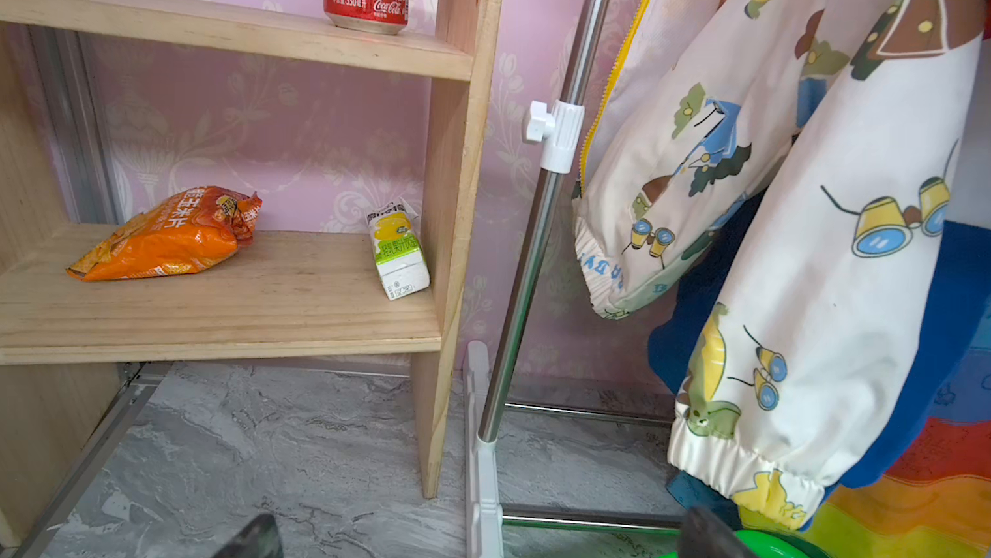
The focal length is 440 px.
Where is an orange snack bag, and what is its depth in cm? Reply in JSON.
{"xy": [197, 227], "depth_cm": 38.7}
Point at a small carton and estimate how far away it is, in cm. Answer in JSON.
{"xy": [398, 251], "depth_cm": 41.4}
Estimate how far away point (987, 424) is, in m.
0.30
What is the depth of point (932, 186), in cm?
20.1
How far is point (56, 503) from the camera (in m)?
0.43
